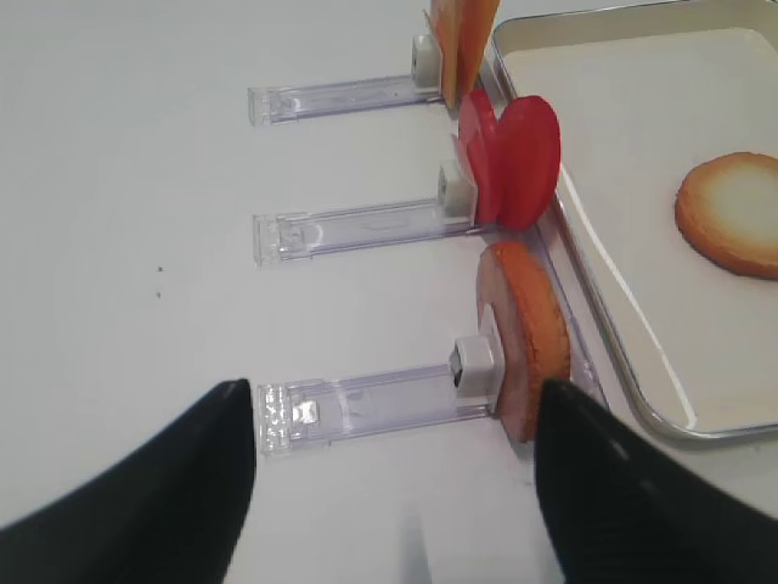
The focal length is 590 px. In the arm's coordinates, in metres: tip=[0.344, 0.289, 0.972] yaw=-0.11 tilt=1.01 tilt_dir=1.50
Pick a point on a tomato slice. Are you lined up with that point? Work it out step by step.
Tomato slice: pixel (528, 127)
Going straight down, the gripper lands at: (420, 577)
Offset right in the picture ≈ 0.077 m
Offset up in the picture ≈ 0.229 m
Picture right, in the arm's axes = (cos(yaw), sin(yaw)) = (cos(-0.11), sin(-0.11)) = (0.994, -0.110)
Picture up, in the arm's axes = (-sin(yaw), cos(yaw)) = (0.110, 0.994)
Move = offset right × picture right + offset up × picture up = 0.077 × (0.994, -0.110) + 0.229 × (0.110, 0.994) = (0.102, 0.219) m
New position = tip + move = (0.344, 0.289) + (0.102, 0.219) = (0.446, 0.508) m
Length of the move = √(0.102² + 0.219²) = 0.242 m
Lined up (within 0.02 m)? 0.242 ≥ 0.02, so no
